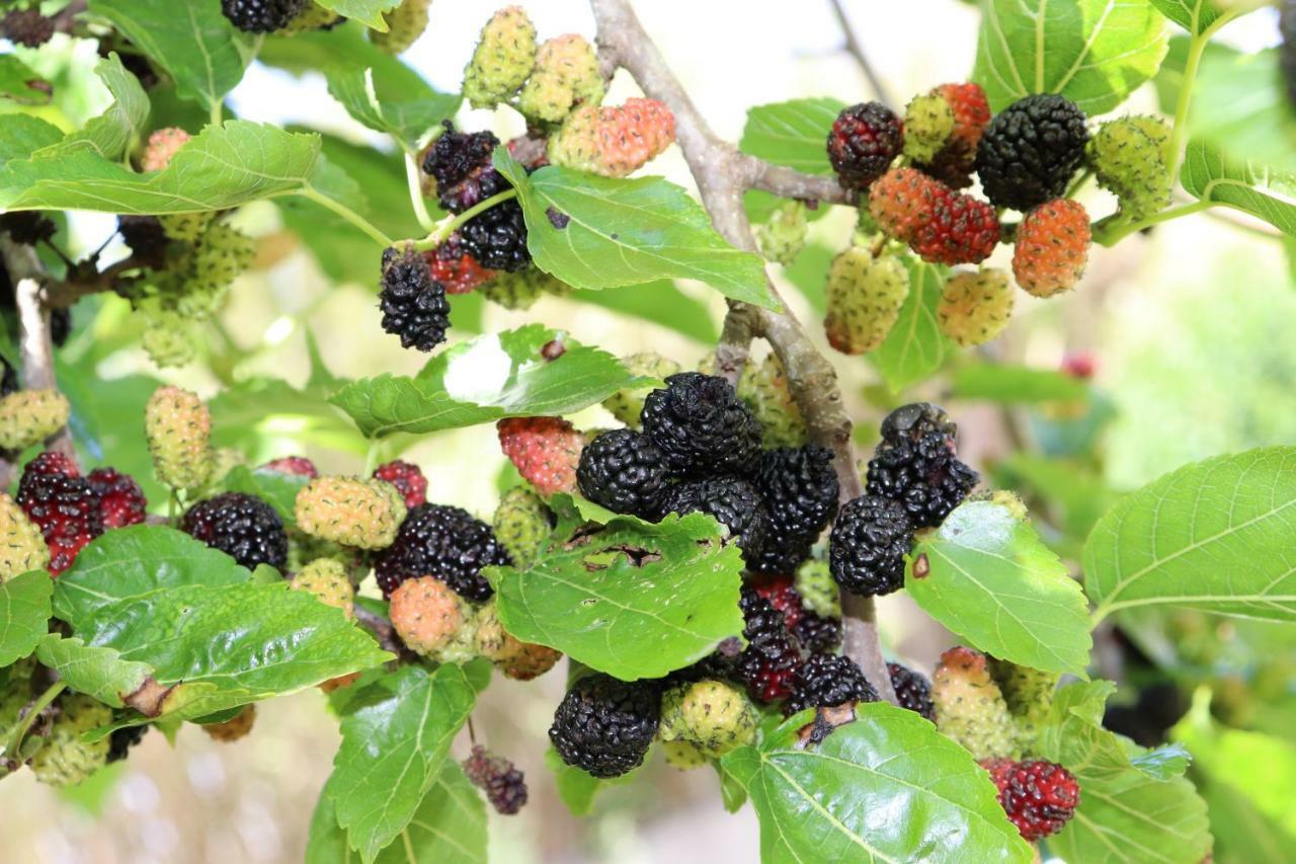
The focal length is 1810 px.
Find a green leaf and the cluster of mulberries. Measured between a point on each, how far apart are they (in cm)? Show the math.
Green leaf: at (198, 617), depth ~ 30.7 cm
Cluster of mulberries: at (968, 223), depth ~ 33.5 cm
Difference in the image plane ~ 15.3 cm
Depth difference = 33.5 - 30.7 = 2.8 cm
Distance = sqrt(difference in the image plane**2 + depth difference**2) = sqrt(15.3**2 + 2.8**2) = 15.6 cm
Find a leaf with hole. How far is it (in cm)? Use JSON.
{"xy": [1000, 590], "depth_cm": 30.2}
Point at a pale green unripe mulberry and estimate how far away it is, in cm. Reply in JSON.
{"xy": [972, 706], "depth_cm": 32.4}
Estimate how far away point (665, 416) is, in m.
0.305
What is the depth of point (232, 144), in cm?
30.3
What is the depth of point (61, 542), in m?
0.323
